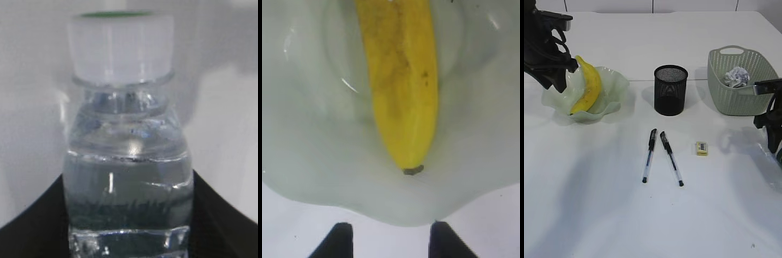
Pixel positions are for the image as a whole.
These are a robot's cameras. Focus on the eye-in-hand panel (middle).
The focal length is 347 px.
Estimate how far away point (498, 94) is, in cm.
22.3
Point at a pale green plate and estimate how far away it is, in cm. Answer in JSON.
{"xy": [497, 139], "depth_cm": 22.8}
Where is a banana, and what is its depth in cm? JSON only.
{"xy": [398, 83], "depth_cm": 18.6}
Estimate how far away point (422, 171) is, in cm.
23.3
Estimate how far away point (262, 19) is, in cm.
21.8
